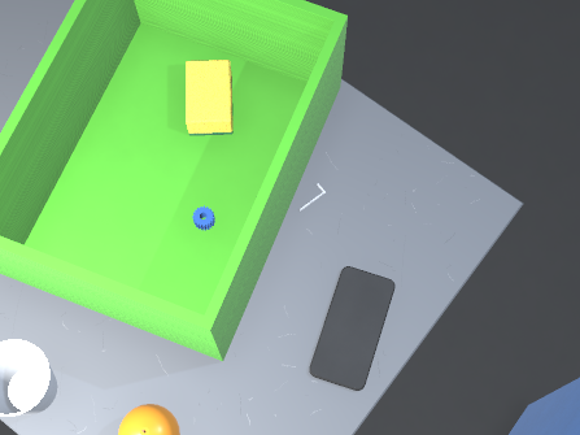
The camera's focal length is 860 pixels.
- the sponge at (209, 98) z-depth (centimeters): 111.2
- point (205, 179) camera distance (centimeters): 111.7
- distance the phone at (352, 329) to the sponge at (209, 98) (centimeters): 34.6
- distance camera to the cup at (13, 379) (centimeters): 102.8
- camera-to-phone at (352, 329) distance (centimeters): 104.3
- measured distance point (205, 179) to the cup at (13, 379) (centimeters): 33.8
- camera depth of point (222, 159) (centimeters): 112.7
